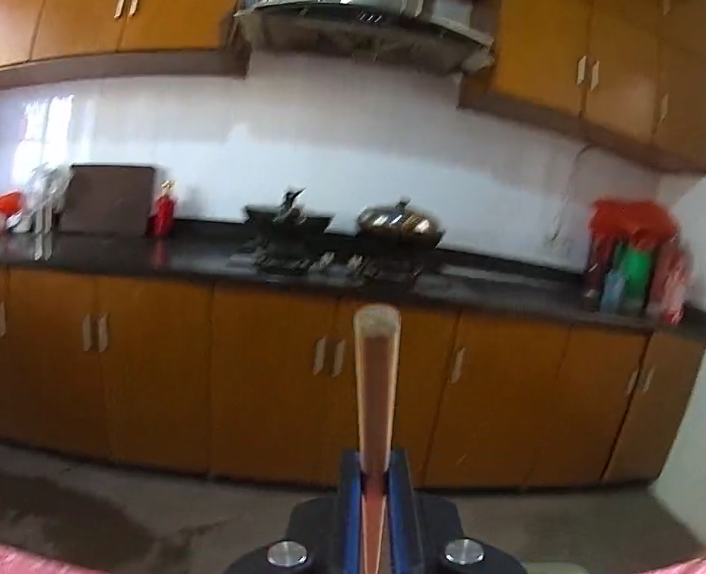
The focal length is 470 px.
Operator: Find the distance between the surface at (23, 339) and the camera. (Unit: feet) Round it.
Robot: 4
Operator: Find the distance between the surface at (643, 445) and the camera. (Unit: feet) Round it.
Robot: 5
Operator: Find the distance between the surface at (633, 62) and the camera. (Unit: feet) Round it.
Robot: 5
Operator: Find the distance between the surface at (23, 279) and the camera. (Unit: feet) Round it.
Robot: 4
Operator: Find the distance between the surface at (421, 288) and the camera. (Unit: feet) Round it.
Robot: 5
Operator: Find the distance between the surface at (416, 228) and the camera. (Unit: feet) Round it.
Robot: 5
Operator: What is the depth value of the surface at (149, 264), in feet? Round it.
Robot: 4
